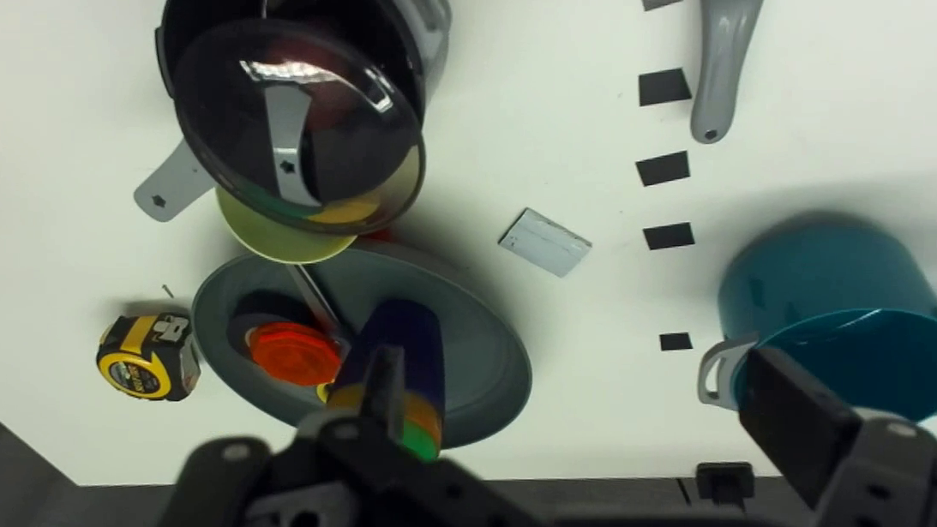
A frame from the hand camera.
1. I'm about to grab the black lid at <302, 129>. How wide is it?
4.4 inches
